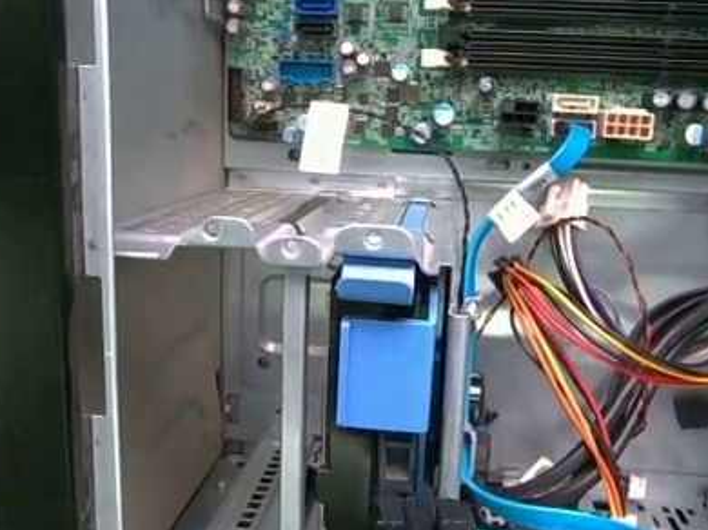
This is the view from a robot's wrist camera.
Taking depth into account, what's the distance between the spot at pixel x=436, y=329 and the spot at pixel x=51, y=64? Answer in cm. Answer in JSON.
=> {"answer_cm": 9.8}
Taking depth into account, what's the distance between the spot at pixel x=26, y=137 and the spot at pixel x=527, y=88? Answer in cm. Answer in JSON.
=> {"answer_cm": 19.7}
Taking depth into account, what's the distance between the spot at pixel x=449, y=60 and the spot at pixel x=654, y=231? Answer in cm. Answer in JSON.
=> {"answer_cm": 11.4}
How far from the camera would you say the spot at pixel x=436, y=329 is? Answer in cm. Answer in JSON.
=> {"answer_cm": 16.4}
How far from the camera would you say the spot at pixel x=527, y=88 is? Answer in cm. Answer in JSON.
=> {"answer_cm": 28.2}
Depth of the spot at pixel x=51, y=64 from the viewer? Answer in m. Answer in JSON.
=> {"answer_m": 0.144}
